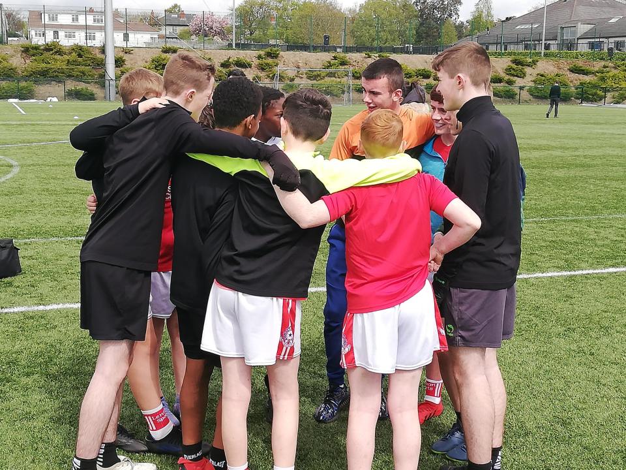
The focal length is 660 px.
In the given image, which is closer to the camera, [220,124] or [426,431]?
[220,124]

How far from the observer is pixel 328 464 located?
353 centimetres

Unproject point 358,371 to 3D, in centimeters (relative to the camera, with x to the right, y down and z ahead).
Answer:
(20, 60, 290)

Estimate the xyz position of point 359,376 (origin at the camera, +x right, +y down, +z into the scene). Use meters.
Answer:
(0.21, 0.62, 2.89)

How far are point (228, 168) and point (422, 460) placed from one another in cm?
196

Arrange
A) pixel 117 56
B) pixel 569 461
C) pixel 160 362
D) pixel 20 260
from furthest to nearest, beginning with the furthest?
pixel 117 56
pixel 20 260
pixel 160 362
pixel 569 461

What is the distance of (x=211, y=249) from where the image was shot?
118 inches

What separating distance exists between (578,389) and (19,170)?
1153 cm

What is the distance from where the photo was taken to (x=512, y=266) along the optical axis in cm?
312

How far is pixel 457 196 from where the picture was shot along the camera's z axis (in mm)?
2971

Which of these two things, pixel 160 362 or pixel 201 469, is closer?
pixel 201 469

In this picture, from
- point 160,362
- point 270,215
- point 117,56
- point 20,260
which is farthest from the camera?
point 117,56

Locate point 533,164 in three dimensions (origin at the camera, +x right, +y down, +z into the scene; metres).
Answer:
(5.16, -1.64, 15.35)

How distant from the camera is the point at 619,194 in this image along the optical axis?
38.1 feet

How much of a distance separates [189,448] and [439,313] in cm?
142

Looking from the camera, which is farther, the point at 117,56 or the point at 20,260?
the point at 117,56

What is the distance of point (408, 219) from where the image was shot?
2.81m

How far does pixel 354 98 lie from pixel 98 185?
4340 cm

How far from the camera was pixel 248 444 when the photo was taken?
12.2 feet

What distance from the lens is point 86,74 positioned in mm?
46438

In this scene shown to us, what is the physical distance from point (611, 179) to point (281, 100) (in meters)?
11.4

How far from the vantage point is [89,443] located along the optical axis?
3051mm

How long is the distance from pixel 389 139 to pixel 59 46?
56.0 metres
